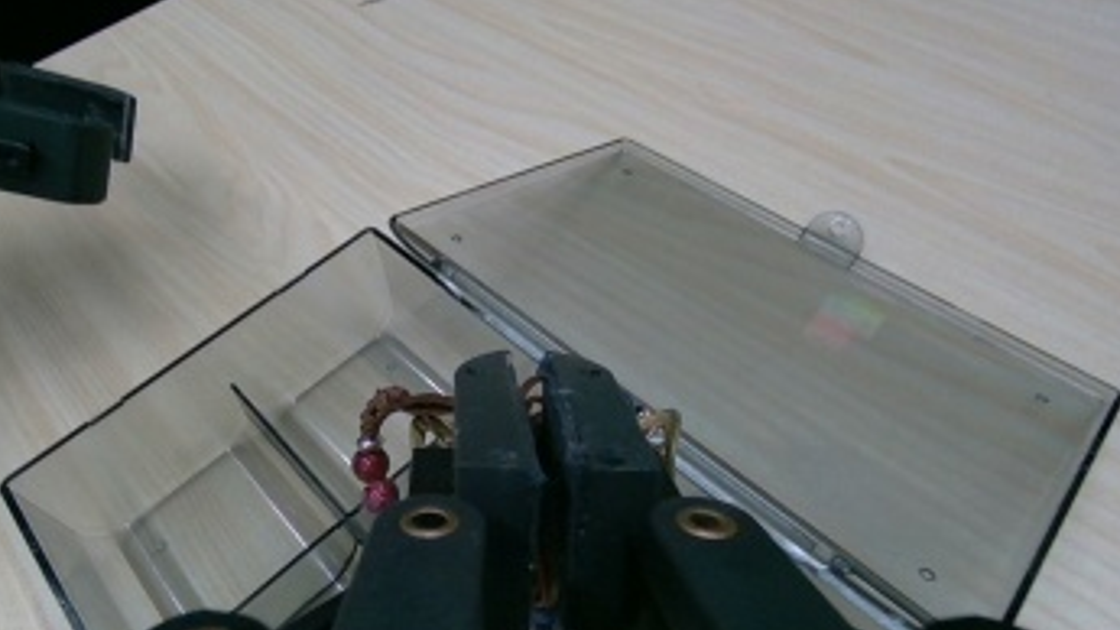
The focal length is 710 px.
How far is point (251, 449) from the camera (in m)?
0.23
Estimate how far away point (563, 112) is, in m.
0.31
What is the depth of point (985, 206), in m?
0.25
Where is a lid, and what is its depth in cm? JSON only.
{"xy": [891, 427], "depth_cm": 20.7}
